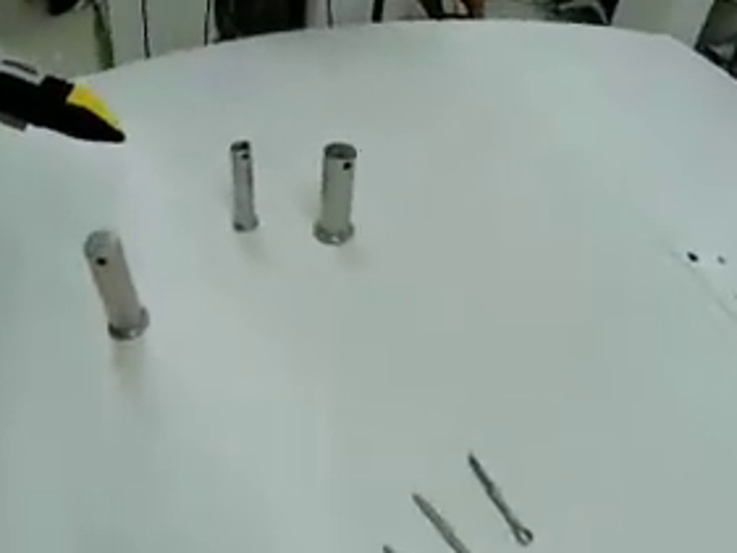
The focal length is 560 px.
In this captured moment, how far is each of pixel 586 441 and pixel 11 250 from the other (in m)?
0.394

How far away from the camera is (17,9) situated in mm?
3184

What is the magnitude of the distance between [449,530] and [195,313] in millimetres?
185

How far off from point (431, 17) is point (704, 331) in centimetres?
231.8

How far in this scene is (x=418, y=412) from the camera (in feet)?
0.907

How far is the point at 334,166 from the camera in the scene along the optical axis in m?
0.323

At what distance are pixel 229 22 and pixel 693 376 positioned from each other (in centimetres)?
220.1

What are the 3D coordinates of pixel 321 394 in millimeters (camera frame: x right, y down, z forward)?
(-24, 60, 280)

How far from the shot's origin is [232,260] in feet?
1.125

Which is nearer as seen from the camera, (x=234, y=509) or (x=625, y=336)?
(x=234, y=509)

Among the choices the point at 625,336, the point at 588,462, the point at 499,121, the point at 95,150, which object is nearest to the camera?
the point at 588,462

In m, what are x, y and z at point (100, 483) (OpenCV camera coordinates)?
(-0.130, 0.094, 0.232)

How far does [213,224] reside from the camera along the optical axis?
0.367m

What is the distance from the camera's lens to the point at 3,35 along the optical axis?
2789 millimetres

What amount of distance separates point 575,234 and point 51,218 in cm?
38.9

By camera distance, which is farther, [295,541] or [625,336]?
[625,336]

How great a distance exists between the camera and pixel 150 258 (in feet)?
1.119

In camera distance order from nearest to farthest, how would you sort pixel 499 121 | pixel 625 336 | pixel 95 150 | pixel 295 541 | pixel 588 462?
pixel 295 541 < pixel 588 462 < pixel 625 336 < pixel 95 150 < pixel 499 121

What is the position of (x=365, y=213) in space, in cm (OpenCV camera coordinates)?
(-0.2, -4.4, 38.6)

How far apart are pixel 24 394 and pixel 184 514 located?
0.122 m

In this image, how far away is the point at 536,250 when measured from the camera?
0.377m

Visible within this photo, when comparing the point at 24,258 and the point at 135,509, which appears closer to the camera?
the point at 135,509

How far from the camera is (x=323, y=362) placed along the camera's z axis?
0.963 feet
